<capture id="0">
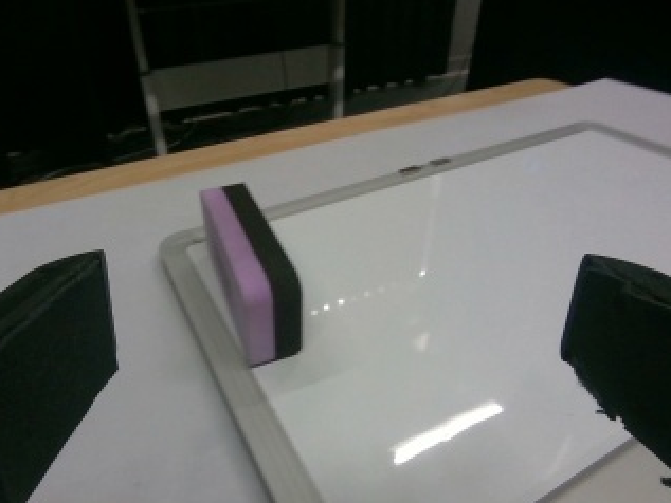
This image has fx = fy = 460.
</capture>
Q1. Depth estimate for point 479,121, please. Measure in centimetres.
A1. I'd estimate 52.0 cm.

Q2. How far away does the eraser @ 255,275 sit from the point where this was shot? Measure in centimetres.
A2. Its depth is about 20.6 cm.

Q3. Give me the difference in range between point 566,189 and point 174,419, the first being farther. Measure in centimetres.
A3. Point 566,189 is farther by 17.1 cm.

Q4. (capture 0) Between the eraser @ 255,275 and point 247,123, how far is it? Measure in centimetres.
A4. That's roughly 195.1 cm.

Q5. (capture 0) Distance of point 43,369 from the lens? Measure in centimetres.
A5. Looks like 6.4 cm.

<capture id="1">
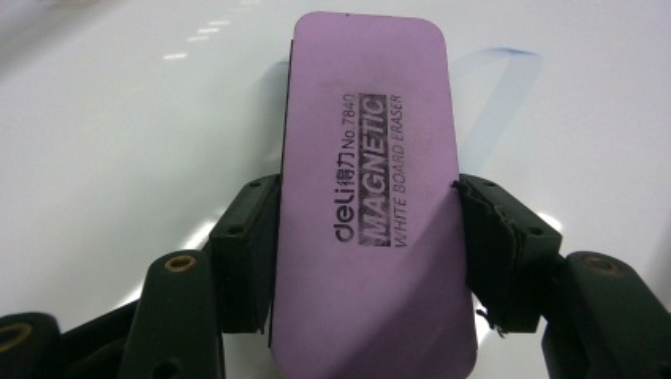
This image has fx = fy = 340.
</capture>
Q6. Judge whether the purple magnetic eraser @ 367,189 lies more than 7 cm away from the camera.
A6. Yes

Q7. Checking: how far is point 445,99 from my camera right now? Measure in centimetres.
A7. Somewhere near 9.4 cm.

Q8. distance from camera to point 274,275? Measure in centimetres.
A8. Point 274,275 sits about 7.9 cm away.

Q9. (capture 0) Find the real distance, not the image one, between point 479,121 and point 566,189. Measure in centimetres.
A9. The distance is about 16.7 cm.

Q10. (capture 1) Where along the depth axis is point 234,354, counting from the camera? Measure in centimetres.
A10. Its depth is about 10.0 cm.

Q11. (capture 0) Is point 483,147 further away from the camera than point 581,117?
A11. No

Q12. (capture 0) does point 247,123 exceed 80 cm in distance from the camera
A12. Yes

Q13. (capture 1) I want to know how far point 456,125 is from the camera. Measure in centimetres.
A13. It's roughly 13.4 cm from the lens.

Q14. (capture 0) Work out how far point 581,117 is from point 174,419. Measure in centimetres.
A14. It comes to 52.7 cm.

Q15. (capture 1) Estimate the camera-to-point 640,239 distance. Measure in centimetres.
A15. 12.4 cm from the camera.

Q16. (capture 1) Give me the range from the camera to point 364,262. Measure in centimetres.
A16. Close to 7.8 cm.

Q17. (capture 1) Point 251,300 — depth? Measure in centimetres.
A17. Close to 6.8 cm.

